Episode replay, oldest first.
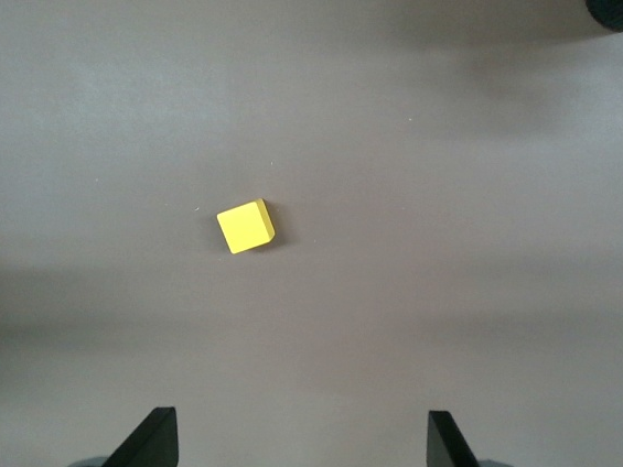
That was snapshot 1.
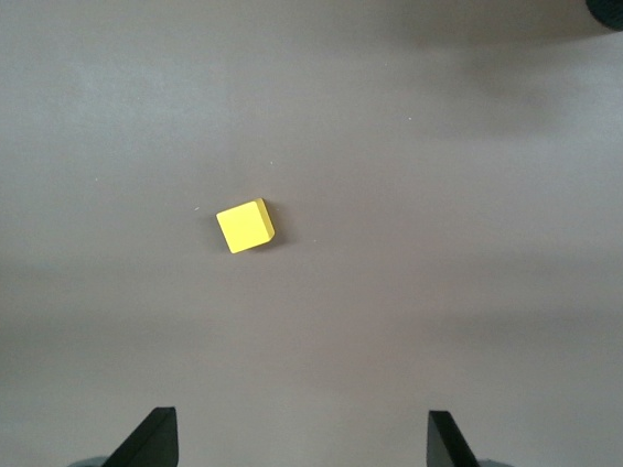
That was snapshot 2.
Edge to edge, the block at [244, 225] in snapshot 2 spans 5.9 cm.
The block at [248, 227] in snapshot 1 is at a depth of 49.2 cm.
